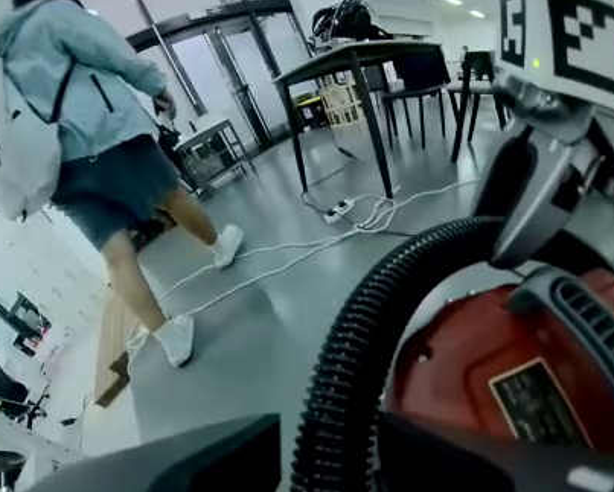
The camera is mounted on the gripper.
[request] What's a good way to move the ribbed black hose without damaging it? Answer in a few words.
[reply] Bend it gently, without kinking
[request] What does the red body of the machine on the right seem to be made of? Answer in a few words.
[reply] Glossy hard plastic
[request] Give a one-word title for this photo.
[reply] Workspace
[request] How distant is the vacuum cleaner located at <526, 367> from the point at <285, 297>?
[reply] The distance is about 0.830 m.
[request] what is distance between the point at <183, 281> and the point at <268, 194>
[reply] It's about 1.014 m.
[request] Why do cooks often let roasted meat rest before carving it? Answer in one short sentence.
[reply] Resting helps the meat keep more of its juices when it's cut.
